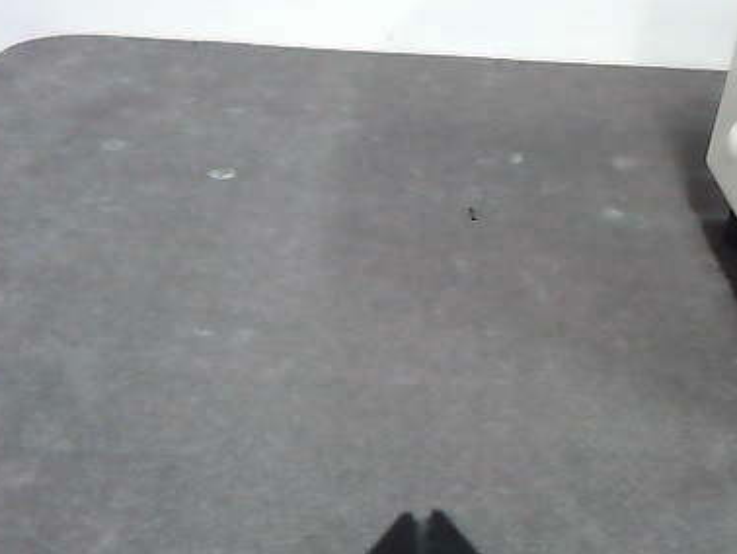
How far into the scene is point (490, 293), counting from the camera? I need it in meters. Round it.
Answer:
about 0.41 meters
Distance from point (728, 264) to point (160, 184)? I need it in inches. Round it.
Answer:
about 12 inches
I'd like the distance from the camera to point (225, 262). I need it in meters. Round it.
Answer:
about 0.43 meters
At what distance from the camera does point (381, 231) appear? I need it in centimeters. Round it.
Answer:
about 46 centimeters
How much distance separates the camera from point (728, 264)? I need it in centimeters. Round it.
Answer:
about 43 centimeters
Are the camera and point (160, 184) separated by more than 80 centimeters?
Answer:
no
